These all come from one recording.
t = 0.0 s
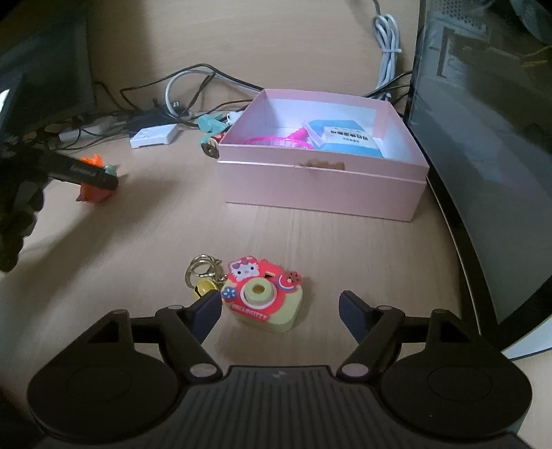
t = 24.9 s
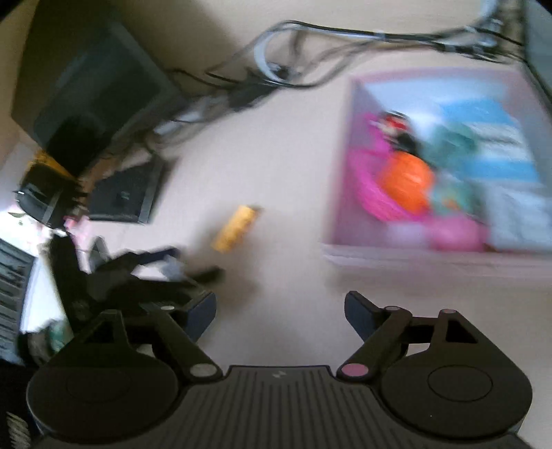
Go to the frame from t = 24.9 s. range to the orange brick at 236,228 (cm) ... 29.0
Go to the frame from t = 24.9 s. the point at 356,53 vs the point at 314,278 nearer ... point at 314,278
